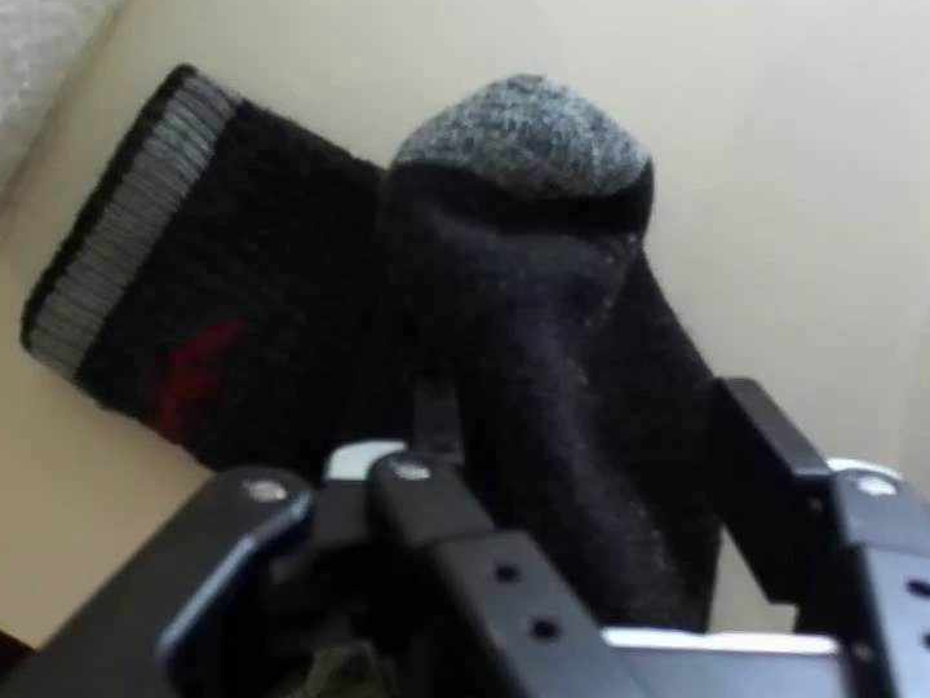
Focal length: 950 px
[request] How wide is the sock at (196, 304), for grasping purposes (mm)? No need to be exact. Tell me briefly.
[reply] The sock at (196, 304): about 68 mm.
